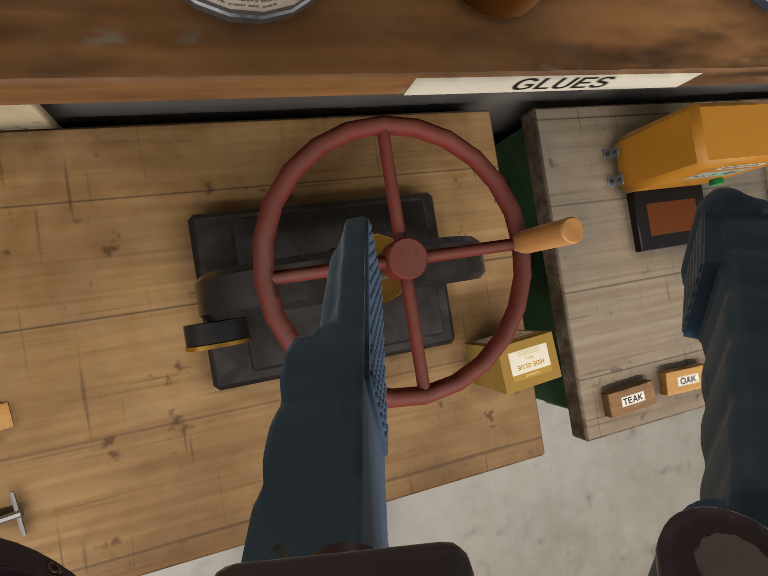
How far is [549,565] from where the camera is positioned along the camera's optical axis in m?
1.89

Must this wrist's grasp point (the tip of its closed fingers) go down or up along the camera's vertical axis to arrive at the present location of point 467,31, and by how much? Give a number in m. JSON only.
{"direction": "up", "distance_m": 0.122}

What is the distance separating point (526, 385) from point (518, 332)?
115 mm

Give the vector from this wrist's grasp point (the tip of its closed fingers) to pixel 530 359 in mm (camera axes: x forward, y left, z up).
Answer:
(600, -252, -137)

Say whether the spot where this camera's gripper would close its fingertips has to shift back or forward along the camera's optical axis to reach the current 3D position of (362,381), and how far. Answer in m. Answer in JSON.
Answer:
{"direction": "back", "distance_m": 0.086}

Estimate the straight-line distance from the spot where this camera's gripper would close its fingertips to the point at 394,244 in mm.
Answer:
230

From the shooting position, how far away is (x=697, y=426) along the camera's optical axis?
215.0 centimetres

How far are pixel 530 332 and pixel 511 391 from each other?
122 millimetres

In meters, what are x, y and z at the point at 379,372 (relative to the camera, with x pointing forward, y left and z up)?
(0.141, 0.001, -0.025)

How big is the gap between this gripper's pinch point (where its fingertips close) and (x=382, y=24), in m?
0.12

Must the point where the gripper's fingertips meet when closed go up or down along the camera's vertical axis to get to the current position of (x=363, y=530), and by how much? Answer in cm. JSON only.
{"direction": "down", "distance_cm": 6.1}

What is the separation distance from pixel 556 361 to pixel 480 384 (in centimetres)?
14.2

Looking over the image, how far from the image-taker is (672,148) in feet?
2.92

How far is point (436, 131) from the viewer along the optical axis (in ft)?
1.50

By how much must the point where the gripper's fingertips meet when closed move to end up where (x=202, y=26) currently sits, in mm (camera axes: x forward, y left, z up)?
(11, 79, 103)

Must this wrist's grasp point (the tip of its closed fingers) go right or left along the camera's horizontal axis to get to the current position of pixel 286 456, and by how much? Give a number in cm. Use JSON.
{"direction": "left", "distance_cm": 1.8}

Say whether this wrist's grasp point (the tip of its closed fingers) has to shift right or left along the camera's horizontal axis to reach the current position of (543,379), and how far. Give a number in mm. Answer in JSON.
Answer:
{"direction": "right", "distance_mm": 276}

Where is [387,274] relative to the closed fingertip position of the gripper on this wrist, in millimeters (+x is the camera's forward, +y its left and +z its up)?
(247, -6, -3)

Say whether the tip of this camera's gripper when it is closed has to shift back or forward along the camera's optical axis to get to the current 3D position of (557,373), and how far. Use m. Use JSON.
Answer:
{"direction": "forward", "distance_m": 0.614}

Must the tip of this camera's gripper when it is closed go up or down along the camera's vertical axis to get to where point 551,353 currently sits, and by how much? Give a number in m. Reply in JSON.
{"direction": "down", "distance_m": 0.129}
